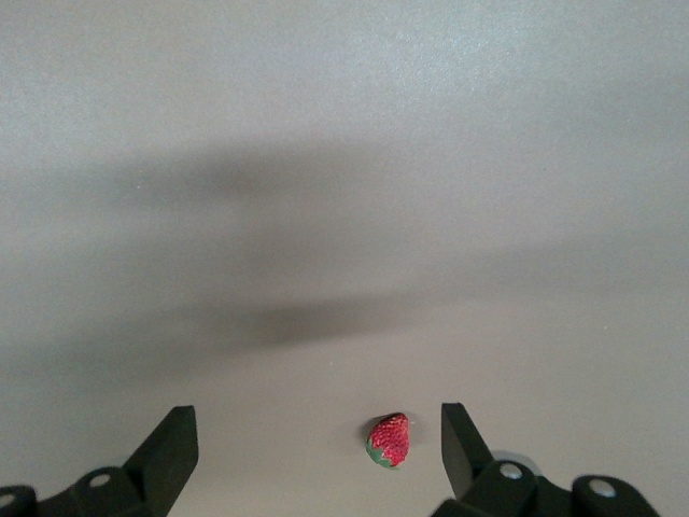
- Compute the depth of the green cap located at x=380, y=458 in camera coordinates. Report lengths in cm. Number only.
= 30.2
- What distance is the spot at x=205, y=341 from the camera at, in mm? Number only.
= 290
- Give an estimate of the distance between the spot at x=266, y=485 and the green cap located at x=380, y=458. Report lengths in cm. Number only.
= 10.3
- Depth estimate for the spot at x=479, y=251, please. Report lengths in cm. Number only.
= 27.0
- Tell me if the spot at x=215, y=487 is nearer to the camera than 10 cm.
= No
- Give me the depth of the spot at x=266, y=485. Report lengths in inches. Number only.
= 13.2
